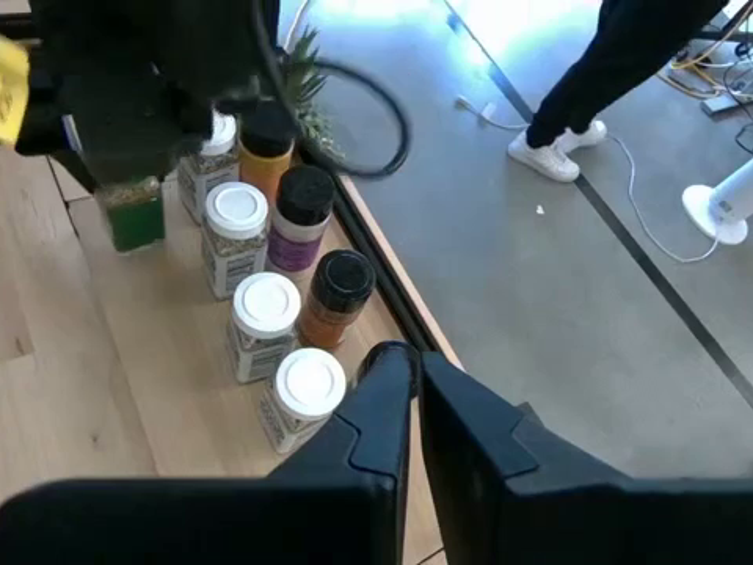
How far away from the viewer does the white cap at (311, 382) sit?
about 31.8 centimeters
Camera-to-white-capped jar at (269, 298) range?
about 33.8 centimeters
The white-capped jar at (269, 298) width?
about 4.3 centimeters
